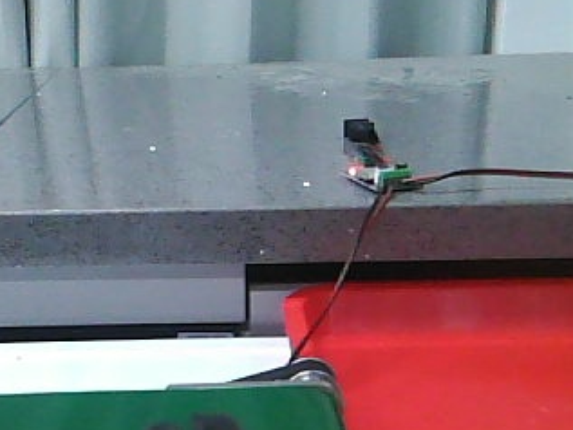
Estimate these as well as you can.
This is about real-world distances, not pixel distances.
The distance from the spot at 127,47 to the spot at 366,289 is 73 cm.
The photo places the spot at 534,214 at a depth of 58 cm.
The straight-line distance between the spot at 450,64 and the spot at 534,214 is 61 cm.
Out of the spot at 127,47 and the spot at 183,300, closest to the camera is the spot at 183,300.
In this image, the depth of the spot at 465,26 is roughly 124 cm.
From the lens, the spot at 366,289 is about 59 cm away.
